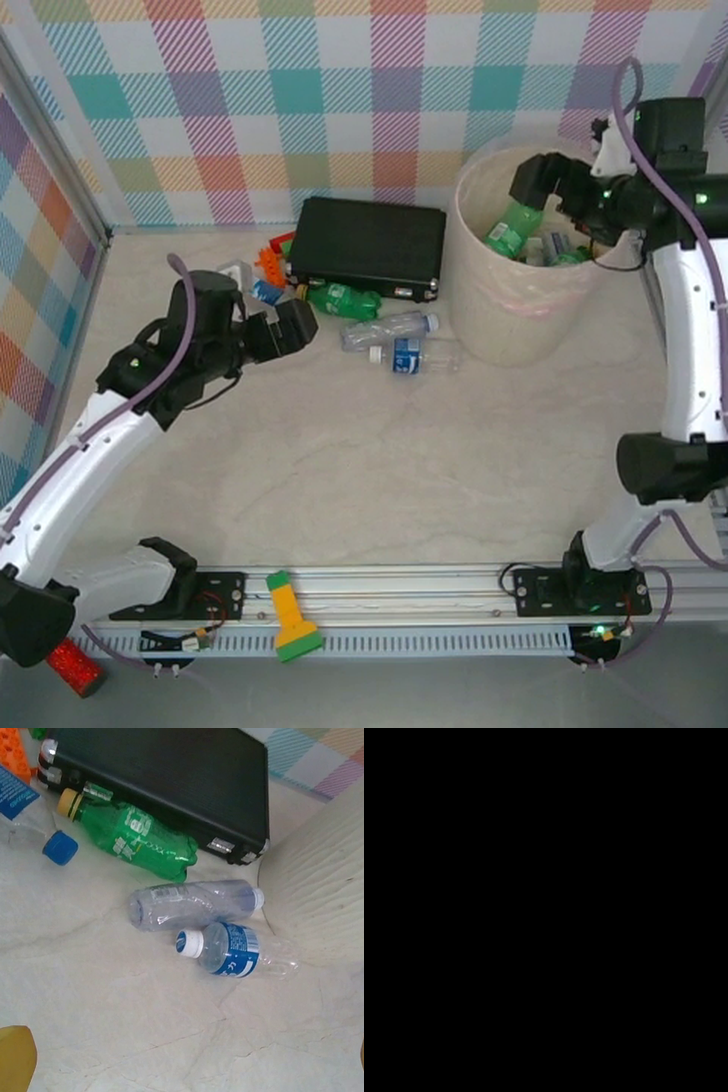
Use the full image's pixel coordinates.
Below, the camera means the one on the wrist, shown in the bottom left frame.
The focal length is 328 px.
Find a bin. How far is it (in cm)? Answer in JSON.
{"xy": [333, 885], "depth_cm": 37.9}
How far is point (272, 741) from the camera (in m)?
0.574
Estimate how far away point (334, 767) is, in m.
0.643
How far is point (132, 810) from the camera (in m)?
0.356
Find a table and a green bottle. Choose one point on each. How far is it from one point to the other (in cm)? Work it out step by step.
Table: pixel (142, 1035), depth ≈ 34.8 cm
Green bottle: pixel (138, 840), depth ≈ 35.5 cm
Gap across the image ≈ 21.0 cm
Depth gap = 35.5 - 34.8 = 0.7 cm
Distance = sqrt(gap across the image^2 + depth gap^2) = sqrt(21.0^2 + 0.7^2) = 21.0 cm
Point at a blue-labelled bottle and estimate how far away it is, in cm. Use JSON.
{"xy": [233, 953], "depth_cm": 36.5}
